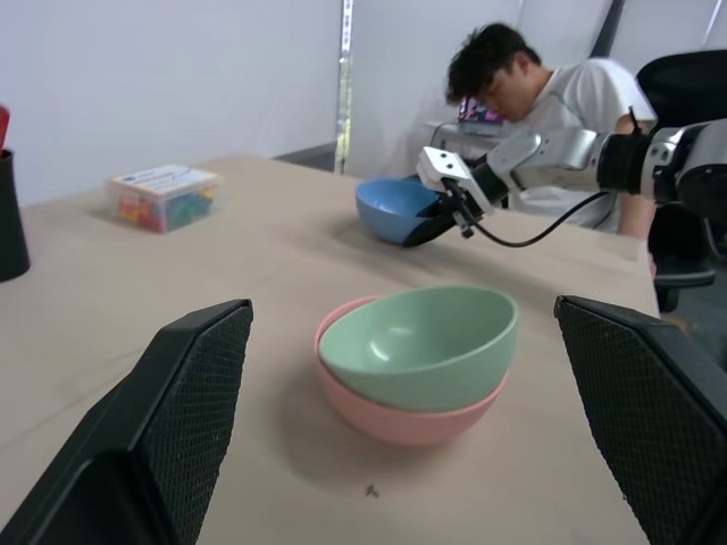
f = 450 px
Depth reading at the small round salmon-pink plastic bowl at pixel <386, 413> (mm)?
260 millimetres
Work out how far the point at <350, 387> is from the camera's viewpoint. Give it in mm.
270 millimetres
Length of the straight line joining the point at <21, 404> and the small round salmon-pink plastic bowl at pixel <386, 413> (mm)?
256 millimetres
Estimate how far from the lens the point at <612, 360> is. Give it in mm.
79 millimetres
